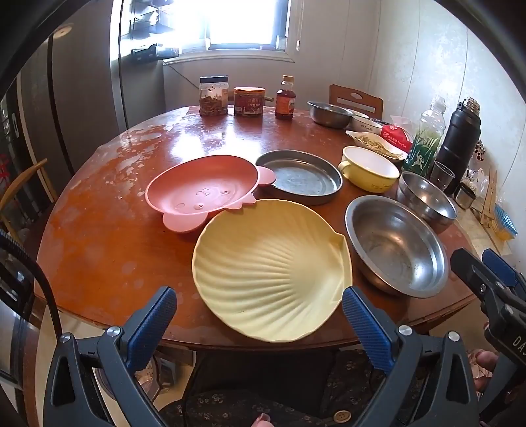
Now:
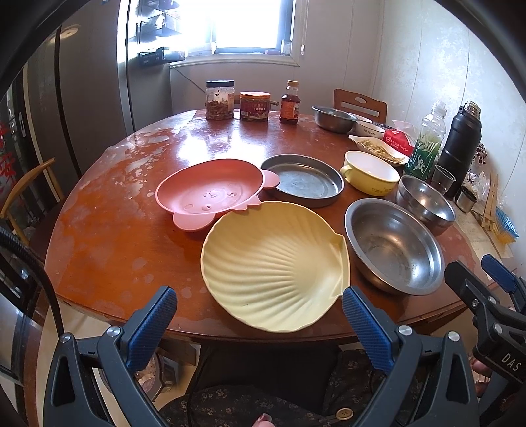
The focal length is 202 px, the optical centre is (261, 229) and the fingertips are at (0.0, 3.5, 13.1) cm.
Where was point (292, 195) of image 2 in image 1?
[288, 192]
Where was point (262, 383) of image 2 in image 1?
[260, 387]
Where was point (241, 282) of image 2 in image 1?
[235, 287]
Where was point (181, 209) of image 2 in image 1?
[172, 209]
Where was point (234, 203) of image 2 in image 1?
[228, 202]
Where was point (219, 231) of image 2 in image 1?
[212, 232]
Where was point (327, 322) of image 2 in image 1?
[327, 328]
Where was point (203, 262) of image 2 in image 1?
[195, 266]
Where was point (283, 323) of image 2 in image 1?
[282, 331]
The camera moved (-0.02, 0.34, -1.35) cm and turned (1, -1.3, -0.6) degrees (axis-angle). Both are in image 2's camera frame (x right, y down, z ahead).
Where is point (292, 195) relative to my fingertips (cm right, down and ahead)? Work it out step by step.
In image 1: (288, 192)
Lens distortion: small
With the camera's turn undone = (288, 192) rotated by (-1, 1.3, 0.6) degrees = (293, 196)
Parallax in x = 293 - 292 = 1 px, too small to triangulate
Estimated depth ~ 26.4 cm
Right of the camera = (x - centre x) * depth / focal length = (292 - 261) * 26.4 / 202 = 4.1 cm
Down from the camera = (y - centre y) * depth / focal length = (195 - 229) * 26.4 / 202 = -4.4 cm
From the fingertips = (right, down, depth) - fingertips = (4.1, -4.4, 26.4) - (0.0, 3.5, 13.1) = (4.1, -7.9, 13.3) cm
Between the fingers? no
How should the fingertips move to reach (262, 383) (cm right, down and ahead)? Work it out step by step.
In image 1: (260, 387)
Lens distortion: too large to triangulate
Estimated depth ~ 25.0 cm
Right of the camera ~ 0.2 cm
Down from the camera ~ 24.3 cm
From the fingertips = (right, down, depth) - fingertips = (0.2, 24.3, 25.0) - (0.0, 3.5, 13.1) = (0.2, 20.8, 11.9) cm
Between the fingers? no
